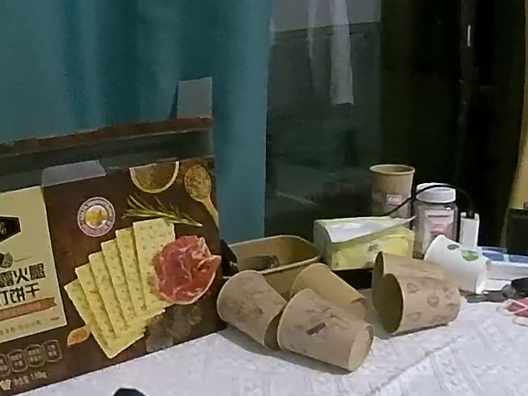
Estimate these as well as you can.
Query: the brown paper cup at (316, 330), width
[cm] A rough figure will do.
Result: I'd estimate 6 cm.
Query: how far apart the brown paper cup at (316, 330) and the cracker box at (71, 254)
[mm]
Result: Around 264 mm.
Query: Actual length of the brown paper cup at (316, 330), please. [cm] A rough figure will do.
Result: About 10 cm, I think.
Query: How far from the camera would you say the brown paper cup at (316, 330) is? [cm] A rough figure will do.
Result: Close to 50 cm.
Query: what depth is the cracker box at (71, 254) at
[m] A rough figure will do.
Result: About 0.45 m.
